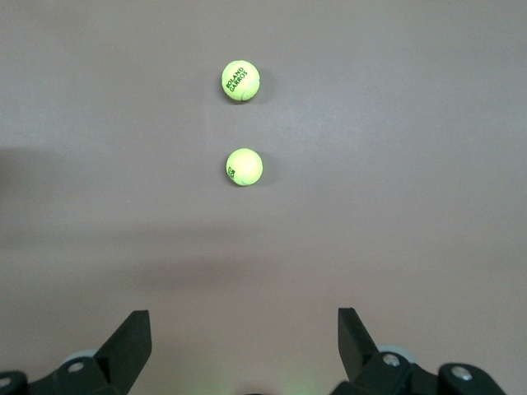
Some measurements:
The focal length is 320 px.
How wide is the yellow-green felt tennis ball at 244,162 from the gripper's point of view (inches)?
2.5 inches
